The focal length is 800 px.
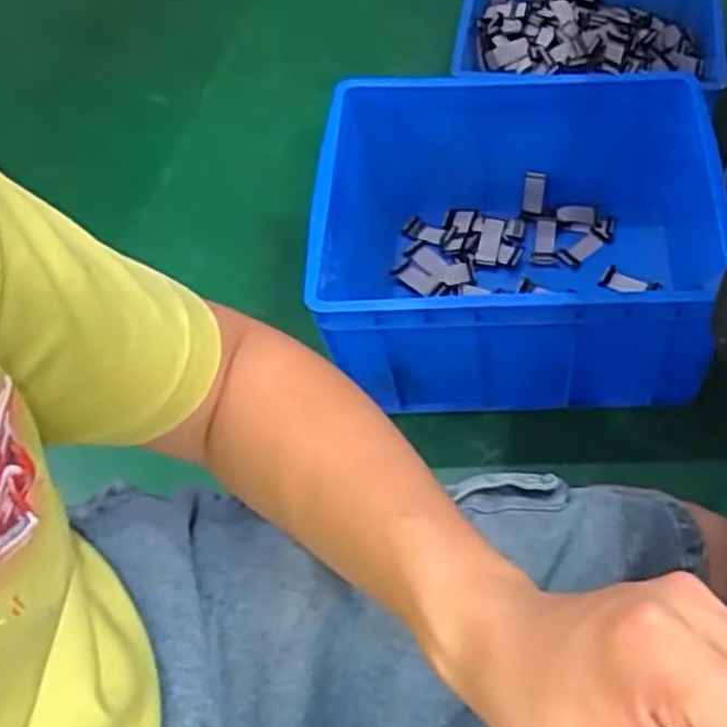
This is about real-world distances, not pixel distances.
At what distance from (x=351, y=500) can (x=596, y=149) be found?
1.073 meters

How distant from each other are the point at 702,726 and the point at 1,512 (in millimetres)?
246

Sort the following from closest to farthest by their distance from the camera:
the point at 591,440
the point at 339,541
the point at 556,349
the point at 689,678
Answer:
the point at 689,678, the point at 339,541, the point at 556,349, the point at 591,440

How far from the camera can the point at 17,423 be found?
0.337 meters

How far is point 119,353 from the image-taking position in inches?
14.52

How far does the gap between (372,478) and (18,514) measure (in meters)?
0.134

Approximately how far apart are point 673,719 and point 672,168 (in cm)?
115.1

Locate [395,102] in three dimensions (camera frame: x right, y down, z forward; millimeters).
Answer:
(59, -418, 1277)

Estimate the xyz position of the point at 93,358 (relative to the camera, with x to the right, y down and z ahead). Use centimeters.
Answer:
(-10.6, -0.3, 36.0)

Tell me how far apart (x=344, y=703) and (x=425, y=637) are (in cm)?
20.8

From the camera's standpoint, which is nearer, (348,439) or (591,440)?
(348,439)

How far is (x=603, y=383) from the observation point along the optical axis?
1114mm

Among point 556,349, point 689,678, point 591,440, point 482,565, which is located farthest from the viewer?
point 591,440

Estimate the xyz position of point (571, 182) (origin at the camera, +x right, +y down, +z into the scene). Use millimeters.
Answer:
(372, -320, 1358)

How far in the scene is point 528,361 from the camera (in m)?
1.075

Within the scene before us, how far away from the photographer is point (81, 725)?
1.156 ft

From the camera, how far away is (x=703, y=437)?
1.122m

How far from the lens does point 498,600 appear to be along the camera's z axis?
0.963 feet

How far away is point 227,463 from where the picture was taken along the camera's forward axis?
1.392 ft

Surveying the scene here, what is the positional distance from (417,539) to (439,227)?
1125 mm

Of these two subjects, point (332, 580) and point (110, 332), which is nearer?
point (110, 332)

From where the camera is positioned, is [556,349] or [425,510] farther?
[556,349]

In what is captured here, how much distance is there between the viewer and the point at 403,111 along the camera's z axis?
1284 mm
